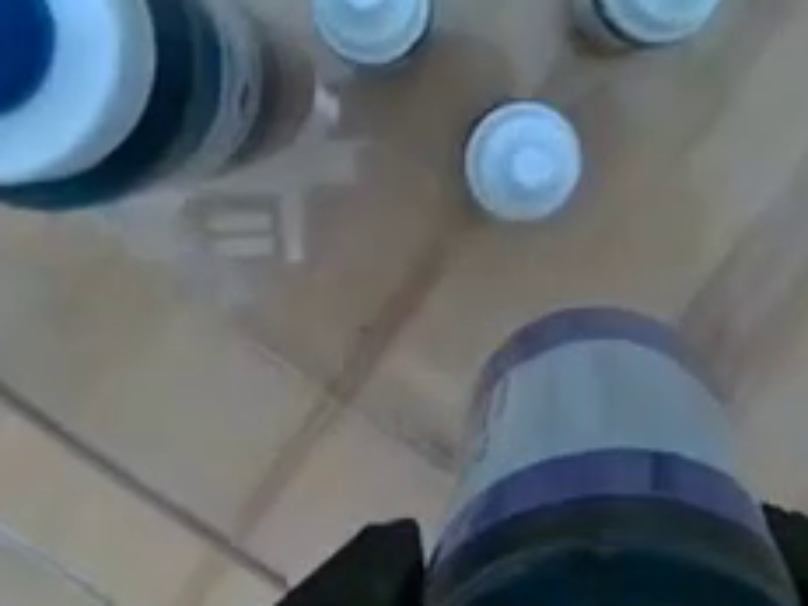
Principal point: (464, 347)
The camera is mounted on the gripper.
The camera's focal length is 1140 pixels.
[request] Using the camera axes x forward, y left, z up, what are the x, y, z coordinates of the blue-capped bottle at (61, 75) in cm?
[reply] 10.7, 3.8, 2.6
